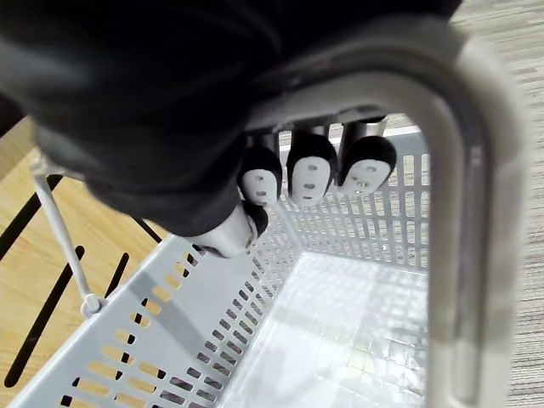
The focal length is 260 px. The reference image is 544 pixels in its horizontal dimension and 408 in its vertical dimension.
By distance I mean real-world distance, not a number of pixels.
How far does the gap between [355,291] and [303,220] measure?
11.3cm

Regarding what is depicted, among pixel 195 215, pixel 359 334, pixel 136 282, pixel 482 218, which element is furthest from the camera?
pixel 359 334

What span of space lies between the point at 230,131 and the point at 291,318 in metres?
0.327

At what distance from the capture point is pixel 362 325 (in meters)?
0.300

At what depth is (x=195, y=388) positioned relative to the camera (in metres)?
0.268

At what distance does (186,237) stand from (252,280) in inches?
9.84

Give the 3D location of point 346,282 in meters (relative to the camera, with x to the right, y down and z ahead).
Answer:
(0.109, 0.092, 0.343)

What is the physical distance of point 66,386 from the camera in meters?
0.177

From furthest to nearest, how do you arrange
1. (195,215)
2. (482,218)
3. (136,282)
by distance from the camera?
(136,282) > (195,215) > (482,218)

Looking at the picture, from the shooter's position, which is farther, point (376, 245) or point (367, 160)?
point (376, 245)

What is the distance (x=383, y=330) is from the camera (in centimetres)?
28.7

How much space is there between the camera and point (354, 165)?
0.343ft

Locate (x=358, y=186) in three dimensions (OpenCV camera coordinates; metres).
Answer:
(0.041, -0.012, 0.114)

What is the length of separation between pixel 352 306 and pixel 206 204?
299mm

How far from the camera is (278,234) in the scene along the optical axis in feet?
1.170

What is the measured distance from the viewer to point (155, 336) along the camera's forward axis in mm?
232

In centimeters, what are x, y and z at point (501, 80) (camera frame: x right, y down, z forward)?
(3.8, -2.2, 4.1)

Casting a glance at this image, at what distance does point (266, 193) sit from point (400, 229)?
0.225m

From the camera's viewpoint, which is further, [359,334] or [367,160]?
[359,334]

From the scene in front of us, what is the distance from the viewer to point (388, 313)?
296 millimetres

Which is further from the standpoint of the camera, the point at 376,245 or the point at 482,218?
the point at 376,245

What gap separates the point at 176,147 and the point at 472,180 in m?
0.059

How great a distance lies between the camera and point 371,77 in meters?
0.051
